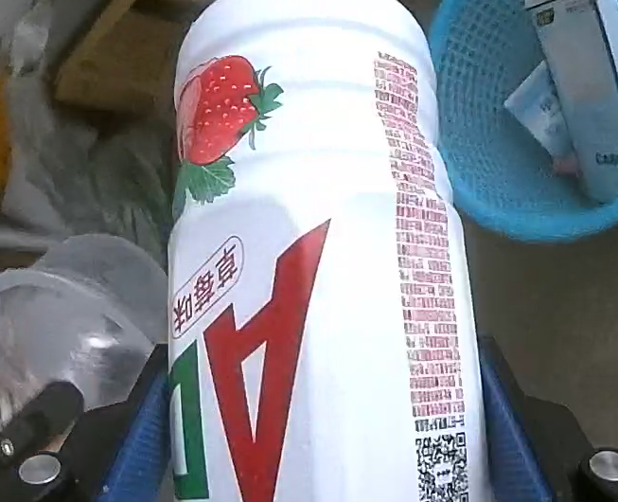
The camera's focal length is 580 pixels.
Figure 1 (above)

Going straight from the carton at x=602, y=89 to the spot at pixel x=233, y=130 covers 16 inches.
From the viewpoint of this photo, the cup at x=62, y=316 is 9 inches away.
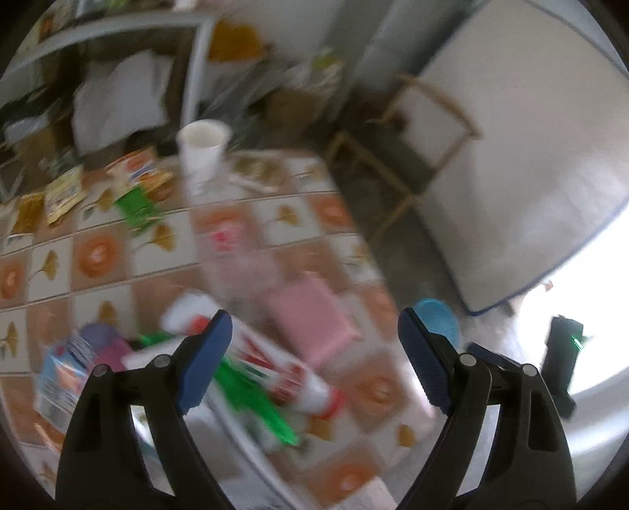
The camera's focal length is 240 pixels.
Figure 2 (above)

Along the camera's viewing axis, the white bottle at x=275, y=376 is 8 inches out.
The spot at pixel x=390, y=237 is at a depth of 49 inches.
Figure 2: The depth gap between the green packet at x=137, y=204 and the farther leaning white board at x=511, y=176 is 25 inches.
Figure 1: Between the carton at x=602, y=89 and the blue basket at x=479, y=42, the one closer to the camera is the carton.
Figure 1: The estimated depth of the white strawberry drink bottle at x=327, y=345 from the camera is 4 inches.
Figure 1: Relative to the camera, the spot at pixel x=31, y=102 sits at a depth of 55 inches.
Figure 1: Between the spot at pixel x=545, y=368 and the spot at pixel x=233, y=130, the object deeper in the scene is the spot at pixel x=545, y=368.
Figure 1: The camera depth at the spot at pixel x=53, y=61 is 34 inches.
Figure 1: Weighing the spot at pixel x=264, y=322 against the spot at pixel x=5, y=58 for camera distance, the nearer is the spot at pixel x=264, y=322.
